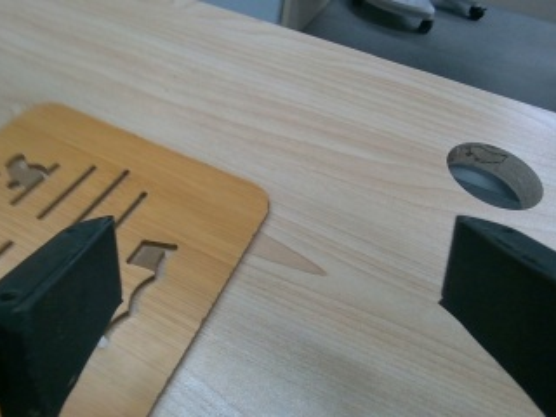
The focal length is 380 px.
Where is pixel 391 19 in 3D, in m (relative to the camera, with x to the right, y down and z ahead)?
(0.496, -0.829, 1.691)

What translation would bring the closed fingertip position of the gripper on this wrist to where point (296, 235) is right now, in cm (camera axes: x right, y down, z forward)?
(0.8, 0.5, 5.5)

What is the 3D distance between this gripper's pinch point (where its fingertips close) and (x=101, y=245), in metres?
0.051

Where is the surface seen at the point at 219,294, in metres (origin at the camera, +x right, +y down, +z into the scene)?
(-0.023, 0.033, 0.144)

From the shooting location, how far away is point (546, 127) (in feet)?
0.814

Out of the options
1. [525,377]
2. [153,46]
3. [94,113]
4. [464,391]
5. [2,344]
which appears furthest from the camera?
[153,46]

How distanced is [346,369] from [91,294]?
0.094m

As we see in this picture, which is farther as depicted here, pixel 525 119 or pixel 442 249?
pixel 525 119

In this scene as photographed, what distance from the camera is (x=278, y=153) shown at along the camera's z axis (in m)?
0.199

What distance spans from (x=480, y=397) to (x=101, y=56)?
0.265 m

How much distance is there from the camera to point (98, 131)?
0.614ft

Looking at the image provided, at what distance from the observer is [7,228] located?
0.475 ft

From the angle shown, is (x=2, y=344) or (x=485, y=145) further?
(x=485, y=145)

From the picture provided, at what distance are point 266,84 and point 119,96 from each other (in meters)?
0.090

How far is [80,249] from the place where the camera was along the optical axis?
72 millimetres

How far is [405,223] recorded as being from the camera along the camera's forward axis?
0.181 metres

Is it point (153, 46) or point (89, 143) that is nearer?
point (89, 143)

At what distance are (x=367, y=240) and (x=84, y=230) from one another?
123mm

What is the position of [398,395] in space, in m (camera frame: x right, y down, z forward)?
(0.041, 0.064, 0.132)

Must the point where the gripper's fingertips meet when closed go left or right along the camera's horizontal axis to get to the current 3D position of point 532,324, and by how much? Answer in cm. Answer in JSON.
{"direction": "right", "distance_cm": 4.8}

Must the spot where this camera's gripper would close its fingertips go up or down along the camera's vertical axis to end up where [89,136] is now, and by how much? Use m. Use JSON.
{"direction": "up", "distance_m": 0.043}

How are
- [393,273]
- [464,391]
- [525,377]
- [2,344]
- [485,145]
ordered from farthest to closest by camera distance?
[485,145]
[393,273]
[464,391]
[525,377]
[2,344]

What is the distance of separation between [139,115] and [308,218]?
0.361 ft

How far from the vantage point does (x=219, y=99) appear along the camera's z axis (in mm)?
221

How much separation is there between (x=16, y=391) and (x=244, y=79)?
214 mm

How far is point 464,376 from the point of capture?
139 millimetres

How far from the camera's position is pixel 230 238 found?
6.20 inches
